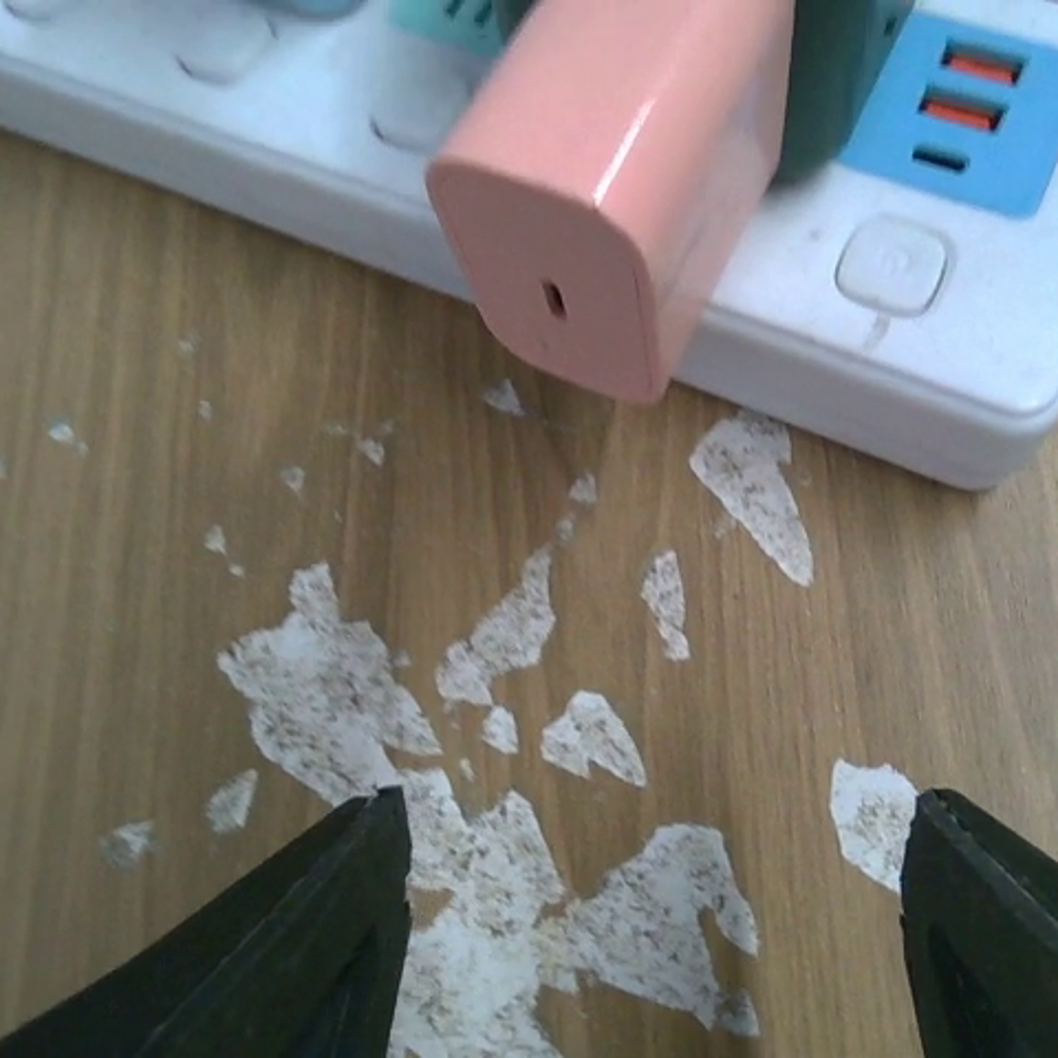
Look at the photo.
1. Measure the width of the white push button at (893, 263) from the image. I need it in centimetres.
1.5 centimetres
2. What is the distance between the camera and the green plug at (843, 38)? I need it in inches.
4.4 inches
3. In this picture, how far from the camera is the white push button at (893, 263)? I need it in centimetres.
13.0 centimetres
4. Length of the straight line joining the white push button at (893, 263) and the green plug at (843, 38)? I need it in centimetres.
3.2 centimetres
